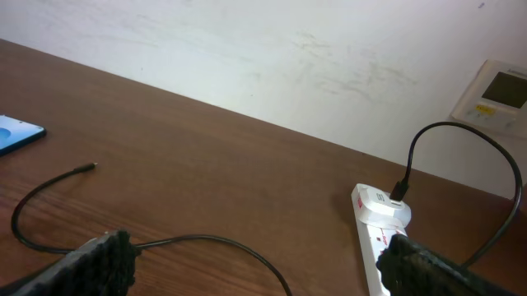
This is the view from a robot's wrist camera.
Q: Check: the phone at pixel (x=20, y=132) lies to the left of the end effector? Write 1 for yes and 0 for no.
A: 1
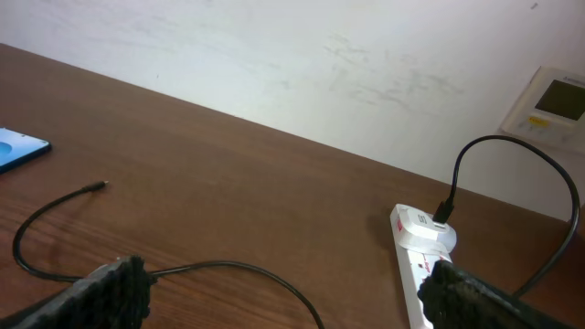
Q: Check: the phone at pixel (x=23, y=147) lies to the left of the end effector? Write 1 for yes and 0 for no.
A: 1
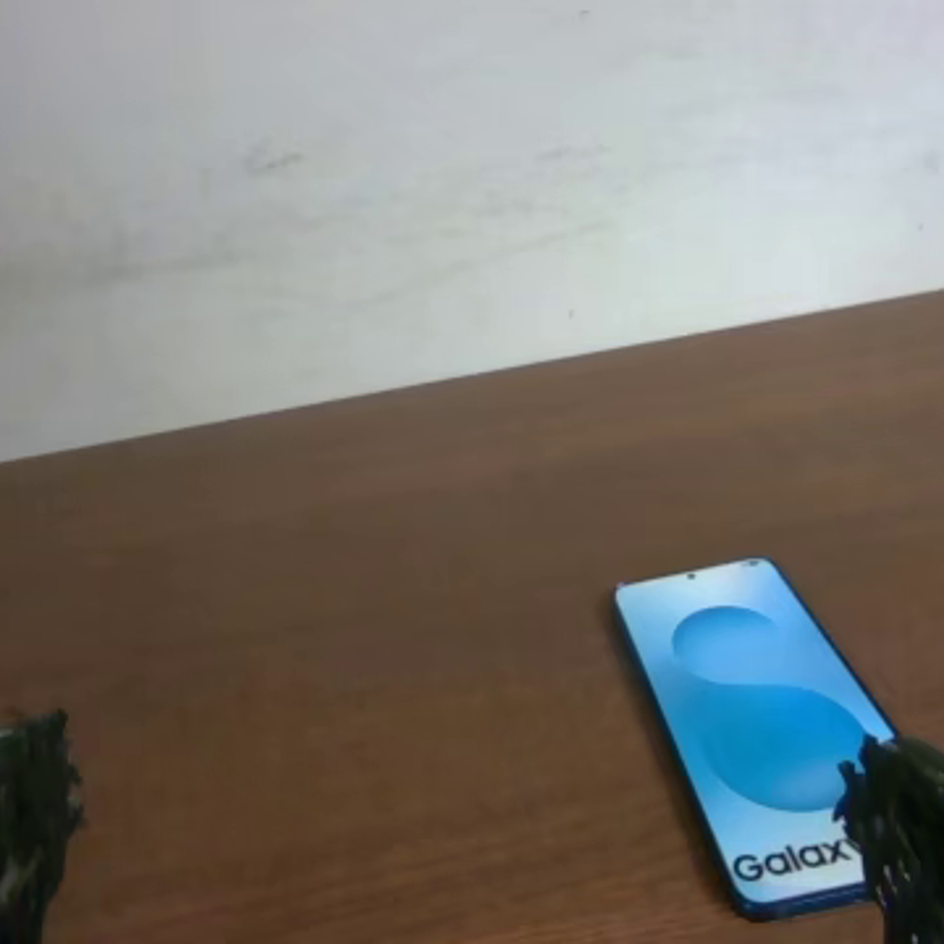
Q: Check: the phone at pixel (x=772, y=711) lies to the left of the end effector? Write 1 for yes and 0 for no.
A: 0
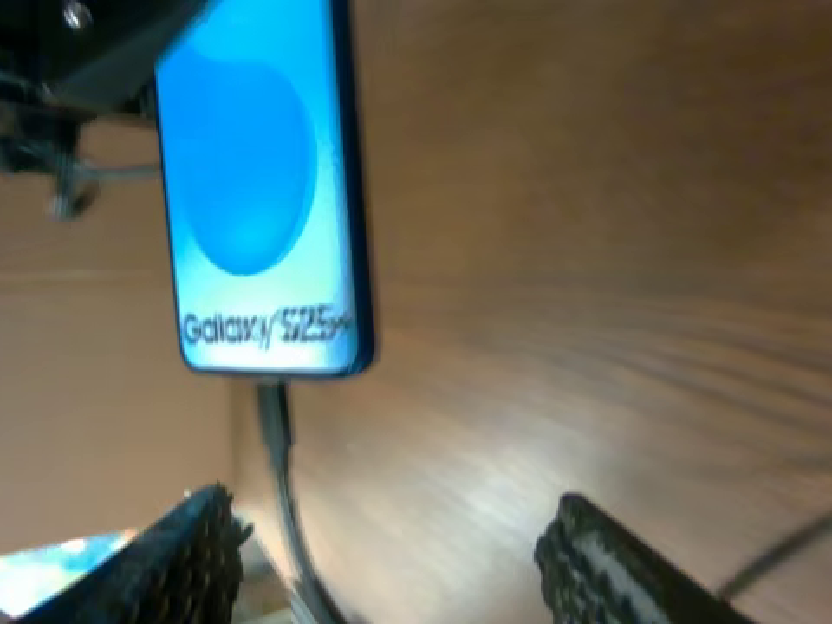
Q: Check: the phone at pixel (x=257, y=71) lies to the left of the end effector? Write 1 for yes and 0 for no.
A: 1
